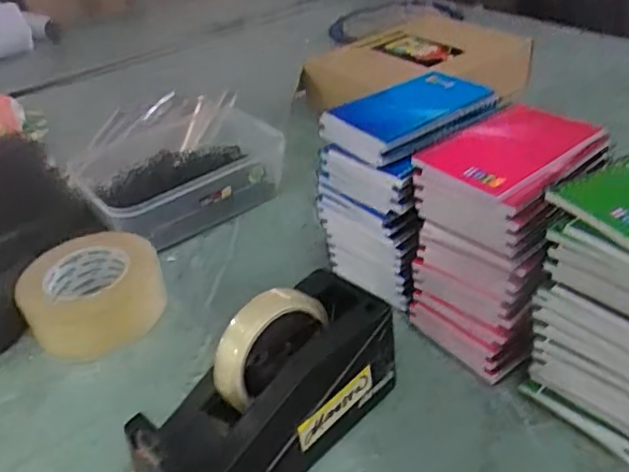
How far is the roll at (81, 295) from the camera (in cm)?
62.3
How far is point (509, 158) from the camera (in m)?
0.489
